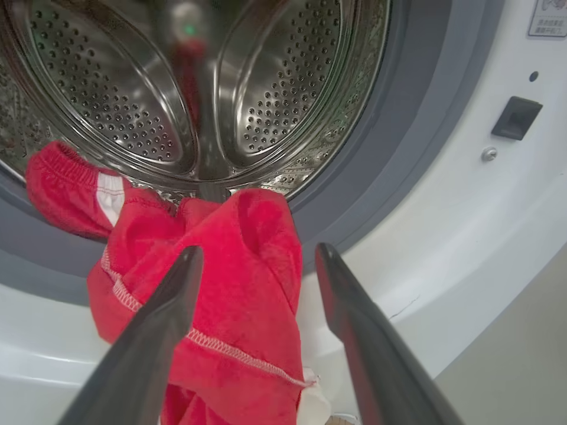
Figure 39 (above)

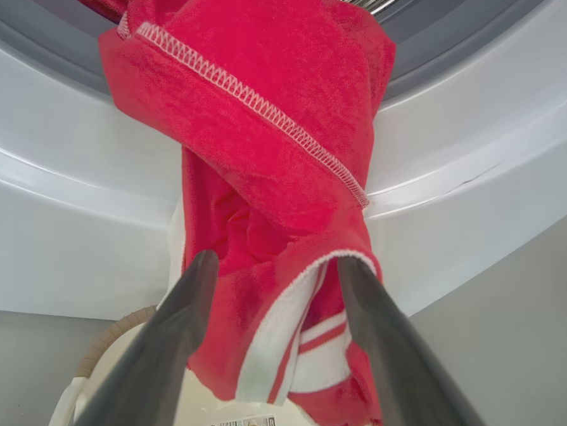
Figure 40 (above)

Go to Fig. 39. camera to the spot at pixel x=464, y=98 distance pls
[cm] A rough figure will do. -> 15
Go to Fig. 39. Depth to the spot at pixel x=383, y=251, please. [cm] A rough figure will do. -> 20
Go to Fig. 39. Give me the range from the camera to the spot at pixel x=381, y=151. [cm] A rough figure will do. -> 16
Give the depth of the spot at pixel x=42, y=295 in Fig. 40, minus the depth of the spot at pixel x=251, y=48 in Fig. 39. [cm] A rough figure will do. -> -5
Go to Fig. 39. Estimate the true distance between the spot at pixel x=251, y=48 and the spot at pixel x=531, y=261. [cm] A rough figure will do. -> 36
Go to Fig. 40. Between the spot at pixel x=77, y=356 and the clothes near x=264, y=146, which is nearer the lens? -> clothes near x=264, y=146
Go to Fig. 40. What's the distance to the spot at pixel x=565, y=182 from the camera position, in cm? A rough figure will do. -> 20
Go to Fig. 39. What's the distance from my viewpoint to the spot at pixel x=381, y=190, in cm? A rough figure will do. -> 17
